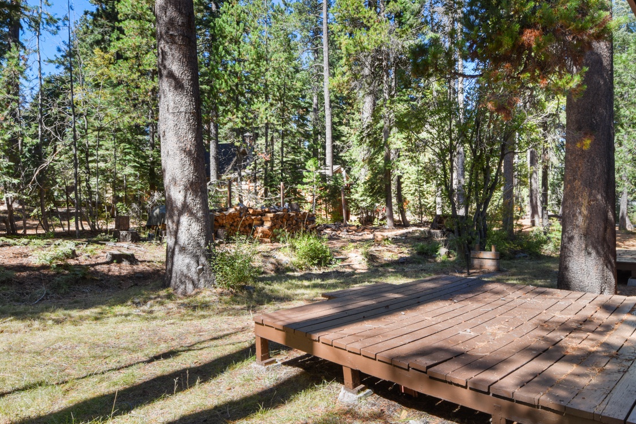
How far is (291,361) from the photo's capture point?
414 centimetres

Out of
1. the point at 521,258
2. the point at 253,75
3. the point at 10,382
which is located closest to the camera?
the point at 10,382

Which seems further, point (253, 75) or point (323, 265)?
point (253, 75)

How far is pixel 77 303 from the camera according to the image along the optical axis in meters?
6.26

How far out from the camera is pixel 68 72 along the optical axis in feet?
36.5

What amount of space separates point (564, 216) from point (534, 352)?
396 cm

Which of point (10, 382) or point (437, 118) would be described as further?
point (437, 118)

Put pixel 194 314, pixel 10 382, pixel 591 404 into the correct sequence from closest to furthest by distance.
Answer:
pixel 591 404 < pixel 10 382 < pixel 194 314

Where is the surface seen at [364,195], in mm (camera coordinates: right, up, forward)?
(1923, 650, 17772)

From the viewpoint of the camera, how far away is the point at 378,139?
1435 cm

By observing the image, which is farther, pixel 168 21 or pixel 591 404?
pixel 168 21

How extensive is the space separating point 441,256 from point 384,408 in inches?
302

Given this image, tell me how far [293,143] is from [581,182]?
49.2 ft

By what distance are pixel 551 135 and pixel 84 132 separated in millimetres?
12290

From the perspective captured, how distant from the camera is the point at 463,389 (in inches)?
95.4

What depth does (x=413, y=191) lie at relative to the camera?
18789 millimetres

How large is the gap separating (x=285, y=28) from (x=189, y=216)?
1383 centimetres

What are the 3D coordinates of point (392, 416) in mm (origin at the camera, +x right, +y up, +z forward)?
(516, -1407, 2974)

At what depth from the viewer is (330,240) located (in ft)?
40.4

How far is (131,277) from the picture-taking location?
25.0 feet

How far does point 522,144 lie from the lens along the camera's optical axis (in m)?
8.50

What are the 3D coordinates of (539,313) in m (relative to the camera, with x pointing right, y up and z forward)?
(2.00, -0.92, 3.82)

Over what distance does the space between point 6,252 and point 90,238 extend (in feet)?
11.2
